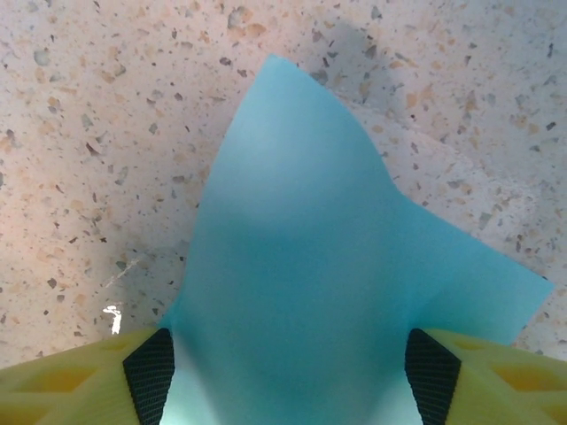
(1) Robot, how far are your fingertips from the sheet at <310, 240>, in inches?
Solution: about 1.2 inches
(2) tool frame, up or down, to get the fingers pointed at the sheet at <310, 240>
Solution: up
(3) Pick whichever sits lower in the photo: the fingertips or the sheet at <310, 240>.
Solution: the fingertips
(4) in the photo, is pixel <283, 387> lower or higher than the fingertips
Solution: lower
